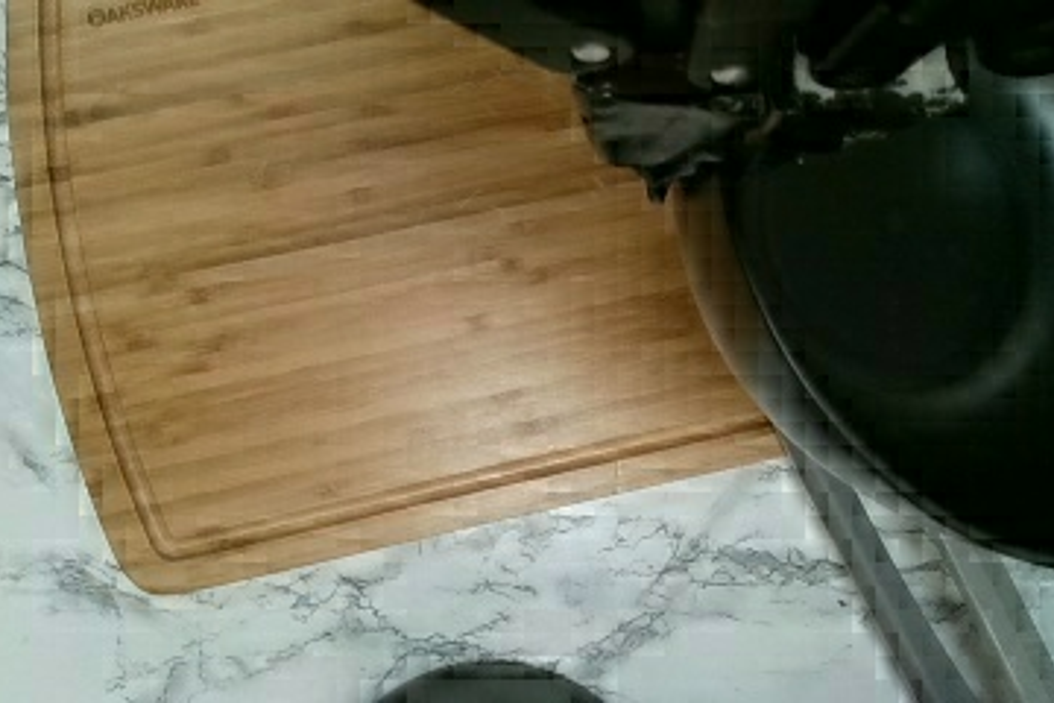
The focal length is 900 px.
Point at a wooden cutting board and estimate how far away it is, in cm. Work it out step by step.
Pixel: (382, 350)
Edge pixels: (42, 309), (625, 177)
Apparent span = √((625 - 42)² + (309 - 177)²) = 598 px
True span ≈ 26.1 cm
Distance = focal length · true span / apparent span = 900 · 26.1 / 598 = 39.3 cm
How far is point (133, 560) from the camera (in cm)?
39.0
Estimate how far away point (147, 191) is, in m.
0.40
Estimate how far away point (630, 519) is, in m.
0.42
